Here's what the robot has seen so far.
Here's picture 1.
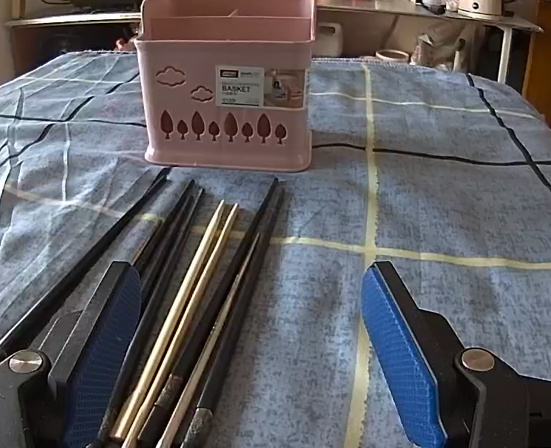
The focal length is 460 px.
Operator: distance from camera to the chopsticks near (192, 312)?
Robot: About 24 cm
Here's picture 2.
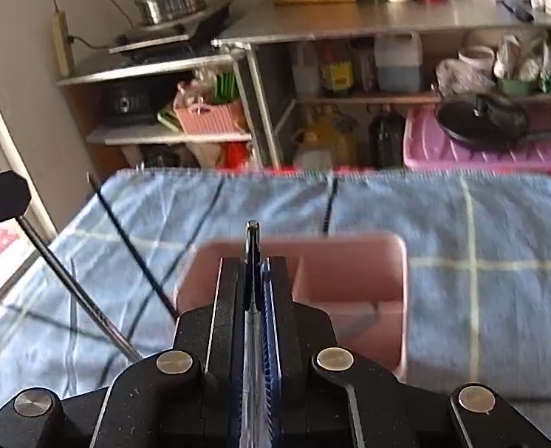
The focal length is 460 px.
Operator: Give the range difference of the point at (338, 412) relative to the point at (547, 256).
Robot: About -34 cm
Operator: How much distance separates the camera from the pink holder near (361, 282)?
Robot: About 32 cm
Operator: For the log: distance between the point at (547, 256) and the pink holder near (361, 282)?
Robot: About 24 cm
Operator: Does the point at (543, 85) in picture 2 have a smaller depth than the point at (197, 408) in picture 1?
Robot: No
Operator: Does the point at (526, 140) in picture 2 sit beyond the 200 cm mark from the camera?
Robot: No
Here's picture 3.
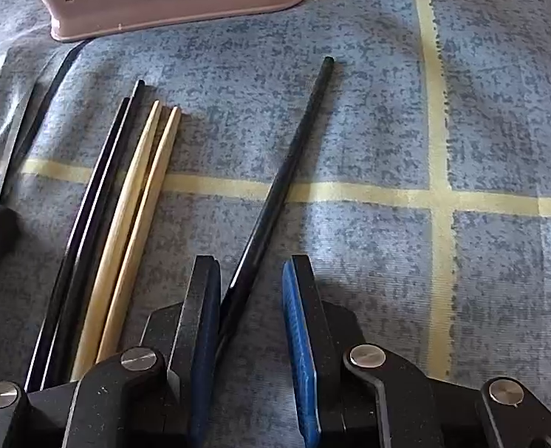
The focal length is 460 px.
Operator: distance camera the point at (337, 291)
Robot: About 13 cm
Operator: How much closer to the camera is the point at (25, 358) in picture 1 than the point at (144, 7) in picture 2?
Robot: 127 cm
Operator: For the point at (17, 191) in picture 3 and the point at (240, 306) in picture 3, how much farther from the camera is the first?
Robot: About 3 cm
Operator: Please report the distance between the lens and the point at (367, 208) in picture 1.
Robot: About 33 cm
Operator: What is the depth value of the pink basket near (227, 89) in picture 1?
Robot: About 35 cm
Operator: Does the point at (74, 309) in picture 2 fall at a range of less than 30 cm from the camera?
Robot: No
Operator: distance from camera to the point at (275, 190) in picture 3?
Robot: About 15 cm
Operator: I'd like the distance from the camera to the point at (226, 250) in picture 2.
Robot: About 33 cm
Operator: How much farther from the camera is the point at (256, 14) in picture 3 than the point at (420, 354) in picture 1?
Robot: 11 cm
